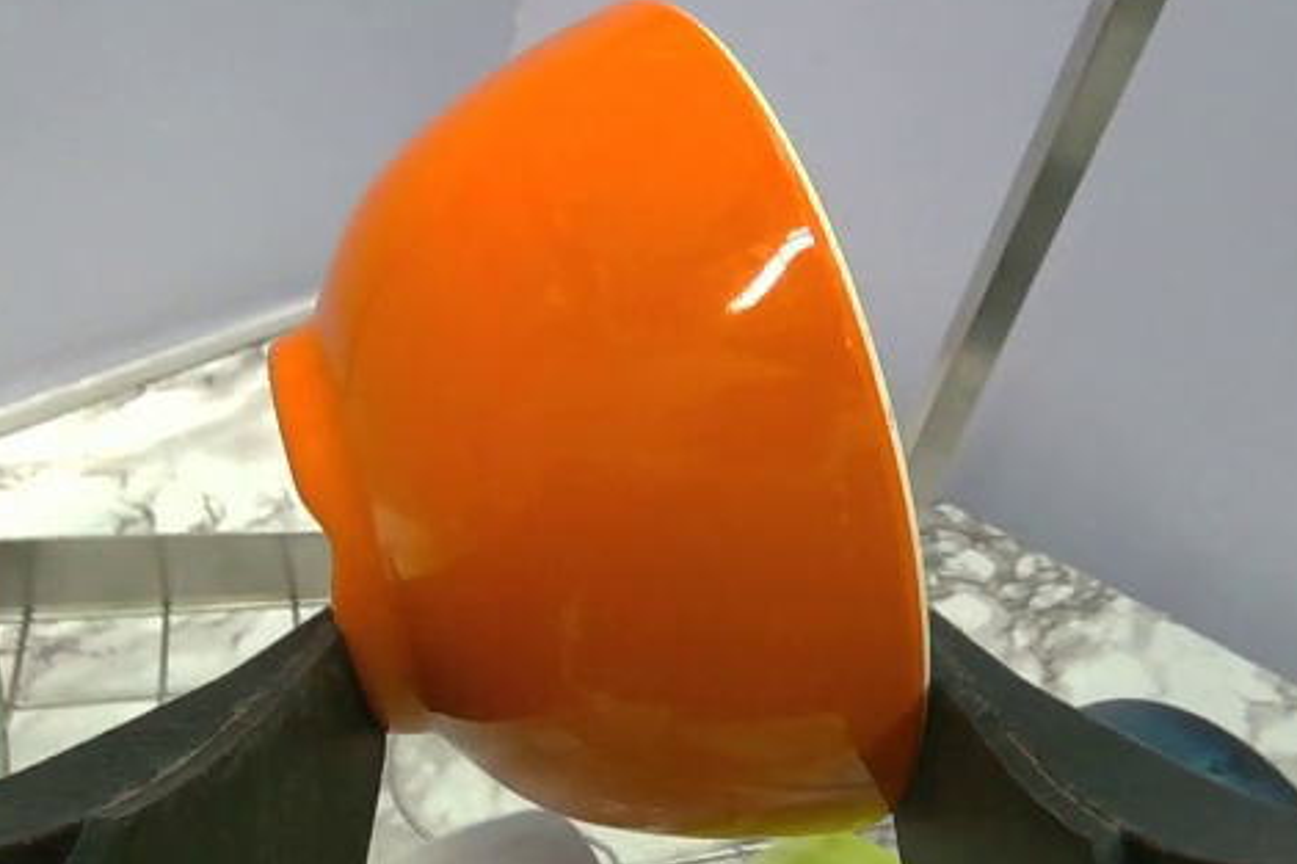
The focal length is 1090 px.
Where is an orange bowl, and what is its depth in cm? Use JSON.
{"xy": [580, 398], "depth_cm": 10.6}
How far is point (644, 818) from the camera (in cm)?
12.8
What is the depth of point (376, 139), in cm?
60.9
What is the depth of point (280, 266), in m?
0.589
